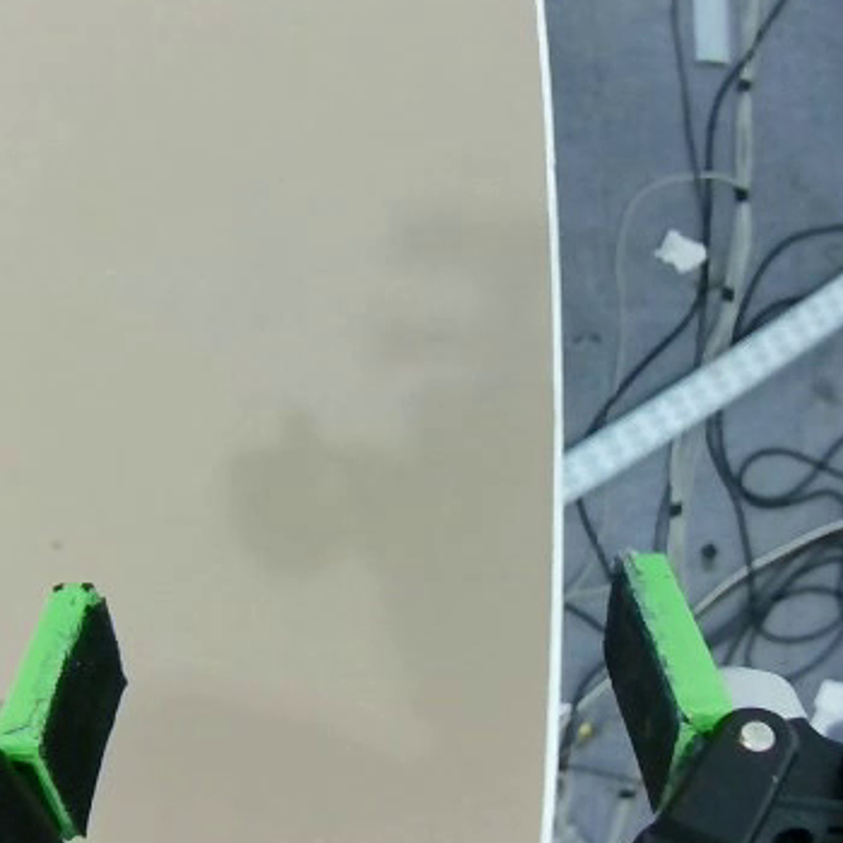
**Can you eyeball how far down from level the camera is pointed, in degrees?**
81

